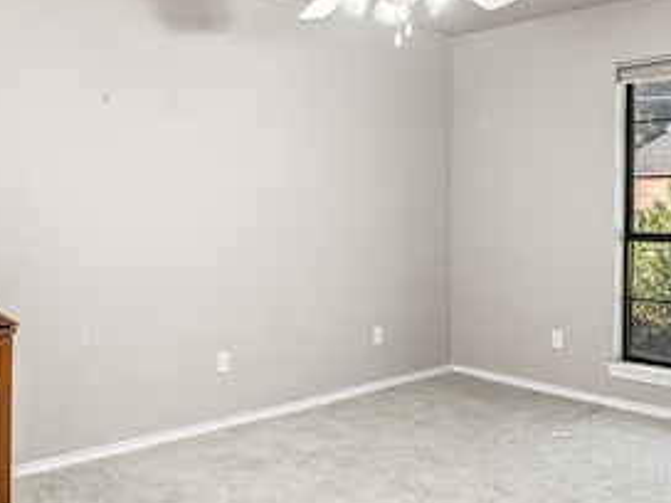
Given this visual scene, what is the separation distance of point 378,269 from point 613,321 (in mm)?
1438

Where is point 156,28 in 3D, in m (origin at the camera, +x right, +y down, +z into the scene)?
(-0.89, -1.12, 3.85)

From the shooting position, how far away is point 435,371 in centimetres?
542

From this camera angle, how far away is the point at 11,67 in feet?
11.1

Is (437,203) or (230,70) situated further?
(437,203)

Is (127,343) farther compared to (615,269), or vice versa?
(615,269)

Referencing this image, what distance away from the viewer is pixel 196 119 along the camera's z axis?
4.04 m

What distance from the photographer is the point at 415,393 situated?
193 inches

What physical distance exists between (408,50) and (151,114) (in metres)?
1.98

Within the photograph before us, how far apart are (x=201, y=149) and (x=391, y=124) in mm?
1461

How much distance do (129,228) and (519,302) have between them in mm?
2588

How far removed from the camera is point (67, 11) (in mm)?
3539

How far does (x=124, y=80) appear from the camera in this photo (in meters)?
3.75

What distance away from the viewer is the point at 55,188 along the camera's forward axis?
11.7 feet

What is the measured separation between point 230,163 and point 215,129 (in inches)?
8.1

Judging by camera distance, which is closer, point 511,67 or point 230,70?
point 230,70

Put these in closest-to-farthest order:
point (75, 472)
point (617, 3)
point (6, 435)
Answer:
point (6, 435), point (75, 472), point (617, 3)

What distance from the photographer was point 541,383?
5.04 meters

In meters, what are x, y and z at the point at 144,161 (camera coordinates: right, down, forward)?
(-0.95, -0.45, 3.86)

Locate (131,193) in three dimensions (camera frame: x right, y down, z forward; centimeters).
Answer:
(-100, -29, 383)

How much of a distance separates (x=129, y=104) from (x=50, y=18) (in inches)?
20.9

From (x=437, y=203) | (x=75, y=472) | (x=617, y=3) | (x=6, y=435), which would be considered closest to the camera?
(x=6, y=435)

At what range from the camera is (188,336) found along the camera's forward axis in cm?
408
